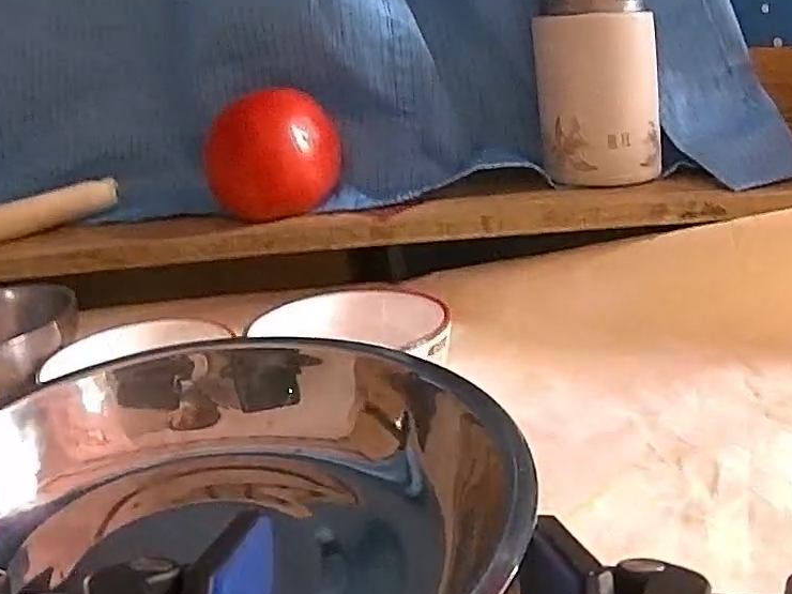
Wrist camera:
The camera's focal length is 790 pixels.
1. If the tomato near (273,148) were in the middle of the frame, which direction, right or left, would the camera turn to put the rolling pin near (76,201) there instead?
Left.
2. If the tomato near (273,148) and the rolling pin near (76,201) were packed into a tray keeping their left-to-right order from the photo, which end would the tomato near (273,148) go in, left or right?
Right.
